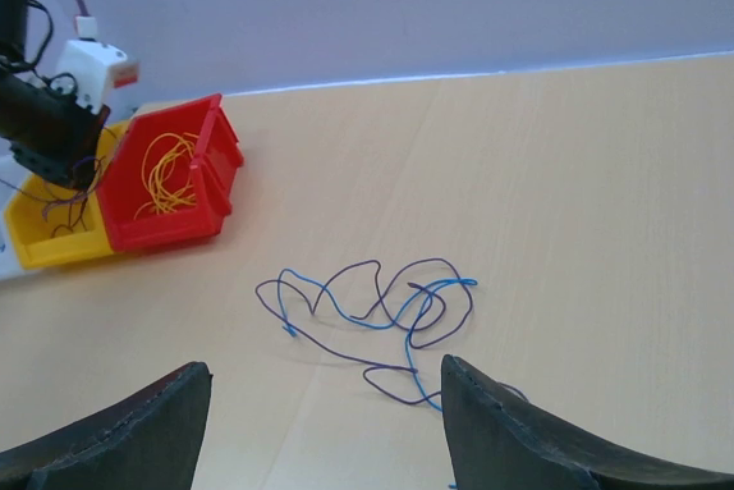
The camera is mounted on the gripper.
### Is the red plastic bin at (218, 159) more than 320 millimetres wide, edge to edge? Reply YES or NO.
NO.

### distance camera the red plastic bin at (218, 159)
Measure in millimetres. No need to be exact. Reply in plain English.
Maybe 566 millimetres.

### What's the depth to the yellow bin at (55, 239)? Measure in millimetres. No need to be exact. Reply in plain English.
Roughly 551 millimetres from the viewpoint.

